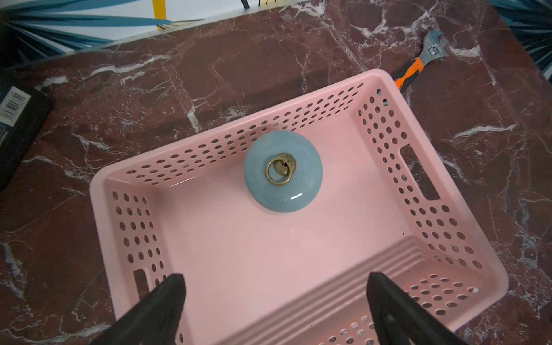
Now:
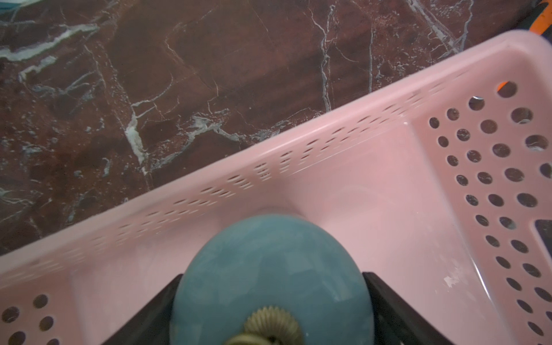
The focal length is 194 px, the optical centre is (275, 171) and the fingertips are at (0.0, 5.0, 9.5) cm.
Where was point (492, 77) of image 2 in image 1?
[373, 87]
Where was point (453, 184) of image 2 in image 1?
[371, 144]
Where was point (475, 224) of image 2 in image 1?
[383, 164]
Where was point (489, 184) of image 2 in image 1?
[382, 138]
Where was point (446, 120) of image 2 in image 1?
[363, 110]
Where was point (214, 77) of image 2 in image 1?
[241, 87]
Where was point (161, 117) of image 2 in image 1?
[209, 108]
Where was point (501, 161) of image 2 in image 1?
[384, 125]
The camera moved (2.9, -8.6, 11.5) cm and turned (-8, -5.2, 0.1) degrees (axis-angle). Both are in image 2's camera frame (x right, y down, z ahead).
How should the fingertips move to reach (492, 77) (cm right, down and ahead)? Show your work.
Match in image 1: (373, 87)
Lens distortion: small
Corrected for the turn = (373, 87) rotated by (8, 5.2, -0.1) degrees = (405, 46)
Parallax in x = 405 − 492 = -87 px
Pixels from centre = 405 − 275 = 130 px
Depth = (focal length × move right − pixels from centre × move ahead) ÷ parallax = (194 × 2.9 − 130 × 11.5) ÷ (-87) = (562.6 − 1495) ÷ (-87) = -932.4 ÷ (-87) = 10.7 cm
Right of the camera ≈ 12.1 cm
Down from the camera ≈ -4.9 cm
Offset = (right, down, depth) − fingertips = (12.1, -4.9, 10.7) − (0.0, 5.0, 9.5) = (12.1, -9.9, 1.2) cm
Between the fingers? no
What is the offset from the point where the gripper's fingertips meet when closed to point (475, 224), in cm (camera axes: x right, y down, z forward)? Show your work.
Match in image 1: (383, 164)
Lens distortion: small
Corrected for the turn = (383, 164) rotated by (8, 5.2, -0.1) degrees = (409, 135)
Parallax in y = 135 − 224 = -89 px
Pixels from centre = 135 − 171 = -36 px
Depth = (focal length × move down − pixels from centre × move ahead) ÷ parallax = (194 × (-8.6) − (-36) × 11.5) ÷ (-89) = (-1668.4 − (-414)) ÷ (-89) = -1254.4 ÷ (-89) = 14.1 cm
Right of the camera ≈ 14.7 cm
Down from the camera ≈ 3.7 cm
Offset = (right, down, depth) − fingertips = (14.7, 3.7, 14.1) − (0.0, 5.0, 9.5) = (14.7, -1.3, 4.6) cm
Between the fingers? no
